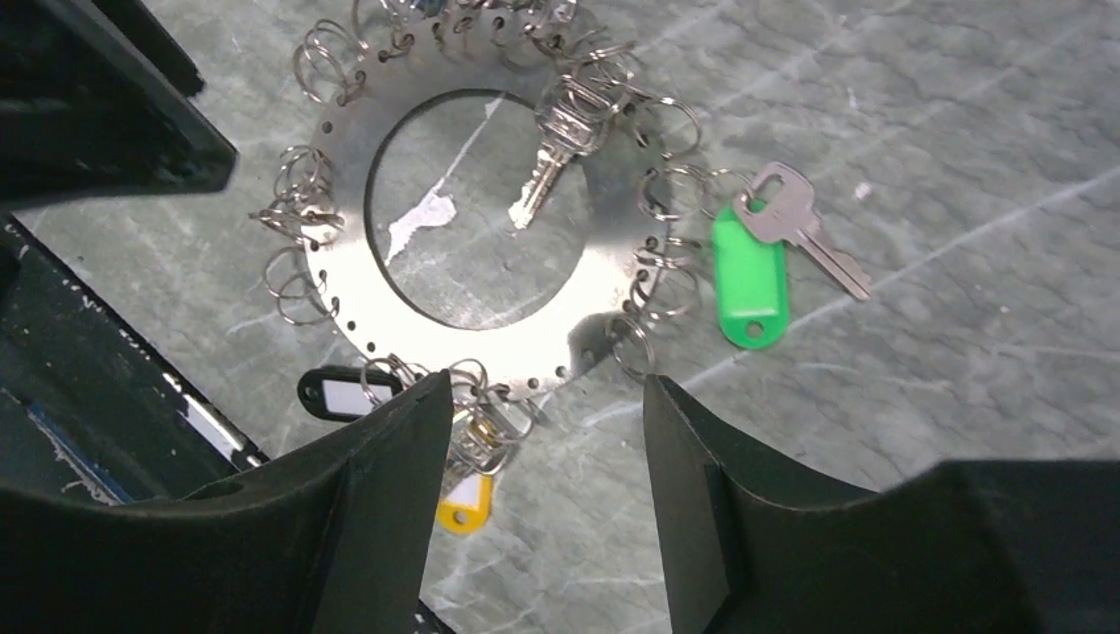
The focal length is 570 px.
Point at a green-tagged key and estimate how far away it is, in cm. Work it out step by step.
Location: (752, 300)
Opposite edges: (747, 232), (754, 348)
Apparent size = sqrt((754 - 747)**2 + (348 - 232)**2) = 116 px
True size ~ 3.8 cm
Distance = focal length * true size / apparent size = 570 * 3.8 / 116 = 18.7 cm
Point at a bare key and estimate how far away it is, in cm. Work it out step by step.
Location: (787, 221)
Opposite edges: (754, 181), (869, 296)
Apparent size = sqrt((869 - 754)**2 + (296 - 181)**2) = 163 px
True size ~ 5.2 cm
Distance = focal length * true size / apparent size = 570 * 5.2 / 163 = 18.2 cm
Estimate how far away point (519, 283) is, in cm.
20.8
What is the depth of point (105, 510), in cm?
4.1
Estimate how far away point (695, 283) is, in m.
0.195
